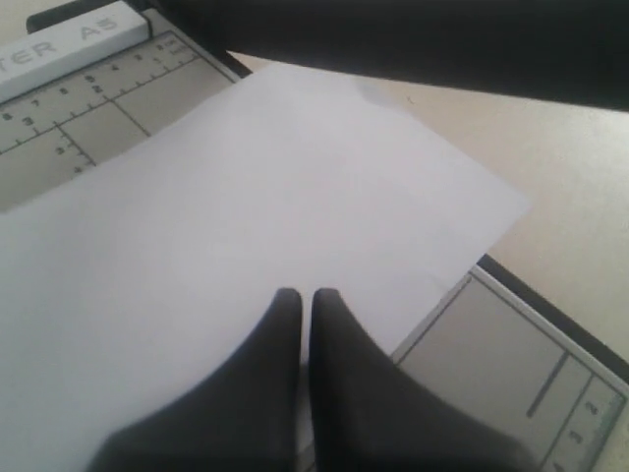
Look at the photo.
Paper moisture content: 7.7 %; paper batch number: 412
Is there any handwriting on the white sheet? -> No, the visible part of the sheet is blank.
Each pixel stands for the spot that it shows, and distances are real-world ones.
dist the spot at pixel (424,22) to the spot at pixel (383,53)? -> 17mm
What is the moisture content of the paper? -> The paper's moisture content is 7.7 %.
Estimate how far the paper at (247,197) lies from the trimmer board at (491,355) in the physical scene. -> 88mm
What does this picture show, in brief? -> It shows two dark gripper fingers over a plain white sheet of paper lying on a grey board with measuring marks.
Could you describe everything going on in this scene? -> A blank white sheet lies at an angle across a grey board printed with ruler markings and grid lines, which rests on a pale beige surface. A thick black bar crosses the top of the view, and two dark gripper fingers reach in from the bottom. A light-coloured strip with raised lettering sits at the upper left.
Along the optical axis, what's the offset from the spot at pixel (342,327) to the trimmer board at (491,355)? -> 40mm
